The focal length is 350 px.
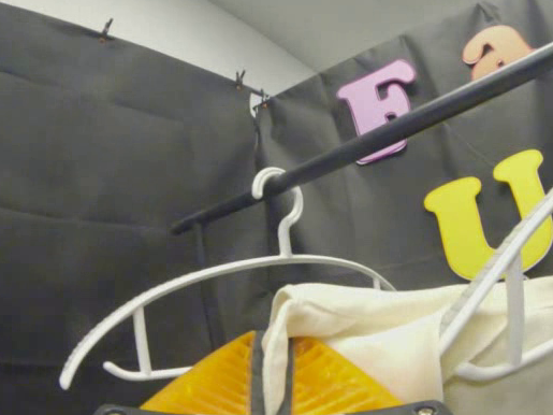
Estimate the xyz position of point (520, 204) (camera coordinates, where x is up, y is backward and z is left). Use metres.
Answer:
(-0.020, -0.679, -0.584)

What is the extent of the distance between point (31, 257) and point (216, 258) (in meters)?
0.502

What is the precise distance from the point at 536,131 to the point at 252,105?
3.797ft

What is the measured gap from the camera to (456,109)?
214 mm

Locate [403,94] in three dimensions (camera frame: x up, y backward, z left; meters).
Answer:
(0.400, -0.995, -0.414)

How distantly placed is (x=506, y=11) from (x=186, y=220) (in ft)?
3.775

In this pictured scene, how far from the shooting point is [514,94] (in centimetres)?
73.1

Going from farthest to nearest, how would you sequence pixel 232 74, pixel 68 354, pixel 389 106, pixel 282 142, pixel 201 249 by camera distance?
pixel 232 74
pixel 282 142
pixel 389 106
pixel 68 354
pixel 201 249

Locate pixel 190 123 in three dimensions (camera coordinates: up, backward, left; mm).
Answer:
(323, -1118, 297)

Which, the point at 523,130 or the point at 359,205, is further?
the point at 359,205

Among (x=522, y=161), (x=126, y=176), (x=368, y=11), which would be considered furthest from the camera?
(x=368, y=11)

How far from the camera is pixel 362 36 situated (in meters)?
2.300

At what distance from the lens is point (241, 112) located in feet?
4.484

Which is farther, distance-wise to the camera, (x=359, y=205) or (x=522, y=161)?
(x=359, y=205)

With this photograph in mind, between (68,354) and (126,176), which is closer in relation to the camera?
(68,354)

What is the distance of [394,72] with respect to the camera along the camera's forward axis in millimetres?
1031

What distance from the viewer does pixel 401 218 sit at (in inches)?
35.51

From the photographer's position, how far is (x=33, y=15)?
0.748 m

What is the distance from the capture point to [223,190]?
1102mm

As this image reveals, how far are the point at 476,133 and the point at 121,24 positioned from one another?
1.394 metres

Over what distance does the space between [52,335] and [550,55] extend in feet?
2.870

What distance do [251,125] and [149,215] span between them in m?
0.702

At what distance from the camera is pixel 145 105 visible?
3.262 feet
